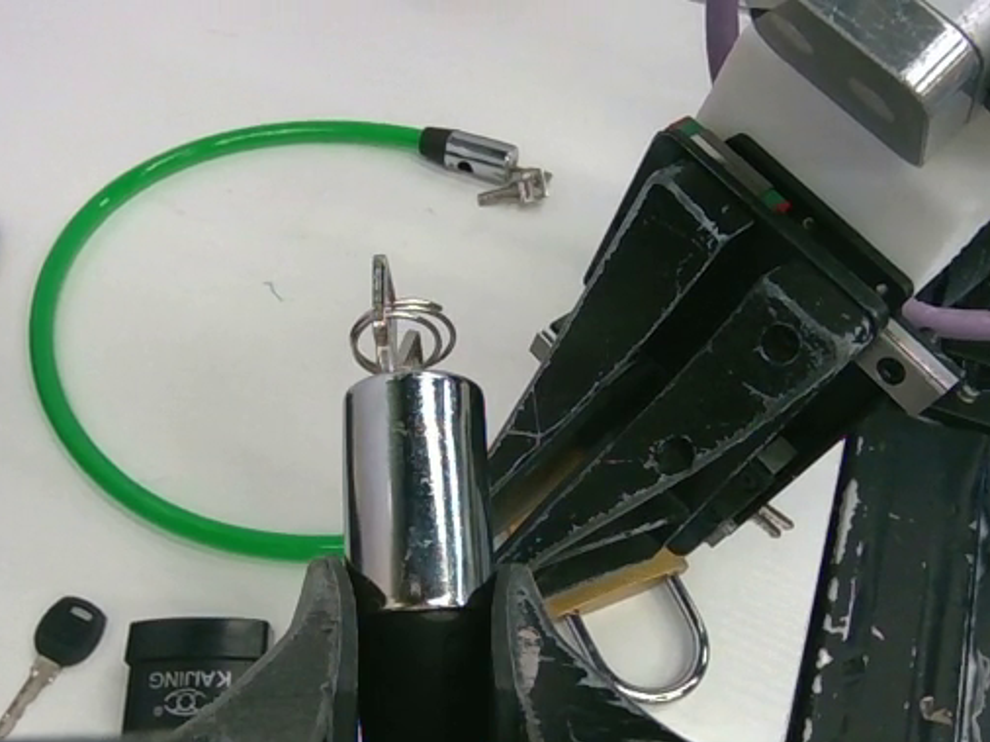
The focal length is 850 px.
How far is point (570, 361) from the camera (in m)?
0.190
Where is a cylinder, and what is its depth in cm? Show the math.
Pixel: (417, 480)
Endpoints: (348, 494), (486, 486)
Span in pixels = sqrt((486 - 348)**2 + (494 - 486)**2) = 138 px
Real span ~ 2.2 cm
Depth = focal length * real span / span in pixels = 850 * 2.2 / 138 = 13.6 cm
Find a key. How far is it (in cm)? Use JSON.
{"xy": [71, 625], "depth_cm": 35.9}
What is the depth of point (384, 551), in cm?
13.0
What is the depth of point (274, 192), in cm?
50.1
